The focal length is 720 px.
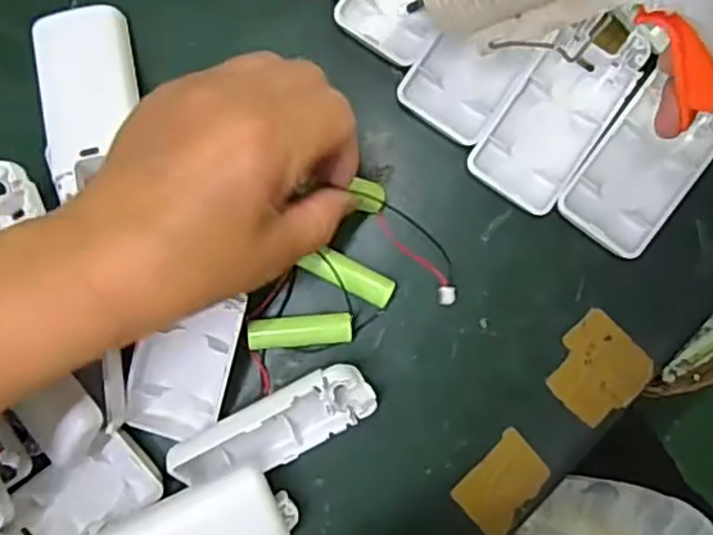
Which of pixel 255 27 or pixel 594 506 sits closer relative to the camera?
pixel 255 27

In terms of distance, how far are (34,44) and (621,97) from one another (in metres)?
0.278

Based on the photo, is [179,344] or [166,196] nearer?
[166,196]

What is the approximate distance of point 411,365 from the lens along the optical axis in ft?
1.178

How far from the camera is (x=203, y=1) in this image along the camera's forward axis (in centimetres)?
35.7

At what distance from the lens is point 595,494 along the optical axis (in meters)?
0.420

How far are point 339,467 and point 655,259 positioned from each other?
18.4 cm

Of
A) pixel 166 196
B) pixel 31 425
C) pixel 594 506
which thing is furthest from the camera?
pixel 594 506

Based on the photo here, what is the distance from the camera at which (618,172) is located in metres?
0.344

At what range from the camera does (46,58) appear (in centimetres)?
34.3

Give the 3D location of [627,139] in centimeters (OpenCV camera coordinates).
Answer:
(12.9, -6.1, 34.5)

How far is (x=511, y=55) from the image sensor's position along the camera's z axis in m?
0.351

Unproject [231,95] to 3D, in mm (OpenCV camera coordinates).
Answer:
(-43, -60, 252)

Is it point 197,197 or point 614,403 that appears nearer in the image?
point 197,197

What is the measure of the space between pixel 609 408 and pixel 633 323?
42mm

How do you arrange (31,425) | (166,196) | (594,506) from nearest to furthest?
(166,196)
(31,425)
(594,506)

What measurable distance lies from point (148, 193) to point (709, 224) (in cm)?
26.1

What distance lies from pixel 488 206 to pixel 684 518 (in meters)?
0.236

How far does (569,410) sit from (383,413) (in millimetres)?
90

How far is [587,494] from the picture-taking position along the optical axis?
0.419 metres

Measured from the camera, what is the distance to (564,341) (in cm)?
35.1

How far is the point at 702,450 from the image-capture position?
3.494 feet

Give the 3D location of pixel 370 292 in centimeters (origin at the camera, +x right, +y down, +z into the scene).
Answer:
(0.7, 1.2, 34.0)
